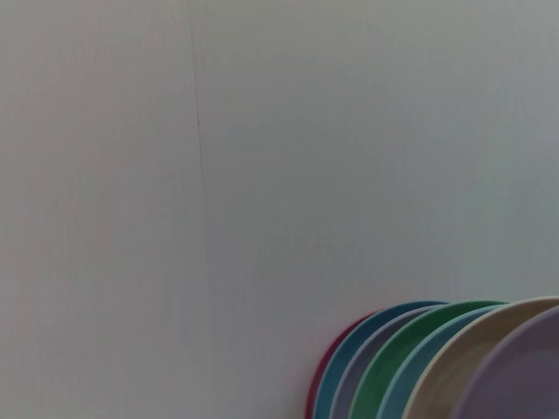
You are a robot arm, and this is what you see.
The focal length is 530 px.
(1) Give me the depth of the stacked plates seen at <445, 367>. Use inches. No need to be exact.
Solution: The stacked plates seen at <445, 367> sits about 9 inches away.
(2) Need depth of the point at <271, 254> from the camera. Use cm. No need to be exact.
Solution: It's about 37 centimeters away.
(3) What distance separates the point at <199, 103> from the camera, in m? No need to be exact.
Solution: It's 0.37 meters away.
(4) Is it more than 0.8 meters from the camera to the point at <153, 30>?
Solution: no
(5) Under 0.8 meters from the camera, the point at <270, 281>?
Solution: yes
